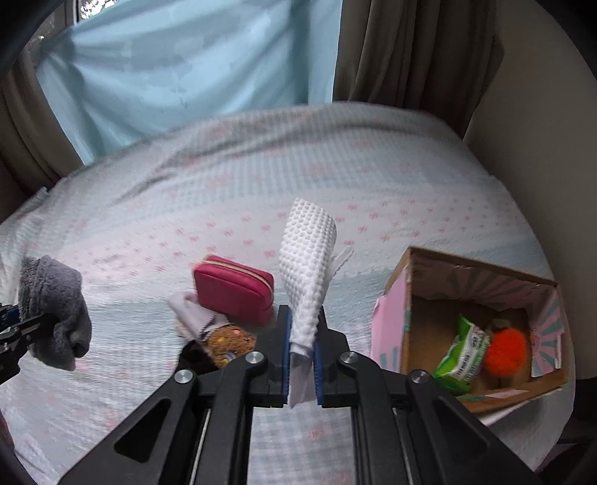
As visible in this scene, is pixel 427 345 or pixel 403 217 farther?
pixel 403 217

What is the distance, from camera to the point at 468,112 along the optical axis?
54.9 cm

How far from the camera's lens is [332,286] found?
0.300 meters

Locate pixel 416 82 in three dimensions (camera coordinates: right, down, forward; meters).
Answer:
(0.407, -0.577, 0.535)

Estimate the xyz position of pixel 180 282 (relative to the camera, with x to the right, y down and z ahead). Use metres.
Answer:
(-0.175, 0.045, 0.310)

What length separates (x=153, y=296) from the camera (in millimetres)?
298

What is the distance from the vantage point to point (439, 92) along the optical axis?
0.562m

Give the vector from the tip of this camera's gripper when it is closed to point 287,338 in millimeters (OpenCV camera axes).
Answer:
(-5, 0, -36)

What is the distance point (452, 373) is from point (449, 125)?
87.7 centimetres

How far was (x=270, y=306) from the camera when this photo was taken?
25.4 centimetres

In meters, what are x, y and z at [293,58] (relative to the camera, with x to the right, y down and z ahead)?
(-0.013, -0.683, 0.592)

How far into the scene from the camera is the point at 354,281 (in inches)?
11.97

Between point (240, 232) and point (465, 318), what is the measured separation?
1.192 ft

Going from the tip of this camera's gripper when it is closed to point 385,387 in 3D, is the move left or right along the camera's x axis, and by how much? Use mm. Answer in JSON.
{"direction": "right", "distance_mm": 27}

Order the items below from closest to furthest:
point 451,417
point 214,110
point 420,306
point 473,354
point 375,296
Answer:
point 451,417
point 473,354
point 420,306
point 375,296
point 214,110

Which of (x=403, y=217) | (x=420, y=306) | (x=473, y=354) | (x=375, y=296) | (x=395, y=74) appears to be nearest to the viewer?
(x=473, y=354)

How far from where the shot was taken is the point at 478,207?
1.227ft

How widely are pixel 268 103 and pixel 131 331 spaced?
33.05 inches

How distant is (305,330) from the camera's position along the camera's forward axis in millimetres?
96

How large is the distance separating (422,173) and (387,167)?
8.4 centimetres

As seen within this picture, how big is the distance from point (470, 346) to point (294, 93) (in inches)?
35.64

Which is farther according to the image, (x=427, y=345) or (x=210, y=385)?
(x=427, y=345)

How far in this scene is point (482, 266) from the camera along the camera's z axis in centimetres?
20.4

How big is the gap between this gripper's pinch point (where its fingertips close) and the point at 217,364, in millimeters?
149

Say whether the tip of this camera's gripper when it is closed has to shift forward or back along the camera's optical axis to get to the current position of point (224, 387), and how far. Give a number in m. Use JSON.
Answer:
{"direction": "back", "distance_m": 0.069}

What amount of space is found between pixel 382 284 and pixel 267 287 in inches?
6.34
